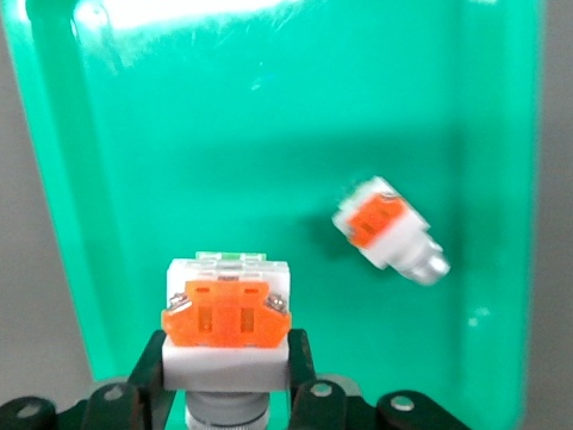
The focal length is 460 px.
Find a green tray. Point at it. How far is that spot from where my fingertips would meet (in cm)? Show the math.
Where the fingertips would meet: at (230, 376), depth ≈ 16.4 cm
Green tray: at (223, 68), depth ≈ 26.1 cm
Ahead = object depth - fingertip depth = 26.1 - 16.4 = 9.7 cm
Right of the fingertips ≈ -1.0 cm
Down from the fingertips ≈ -13.7 cm
Total distance = √(ahead² + right² + down²) = √(9.7² + (-1.0)² + (-13.7)²) = 16.8 cm
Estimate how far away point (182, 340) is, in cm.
13.6
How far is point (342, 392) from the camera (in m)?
0.12
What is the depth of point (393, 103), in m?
0.26
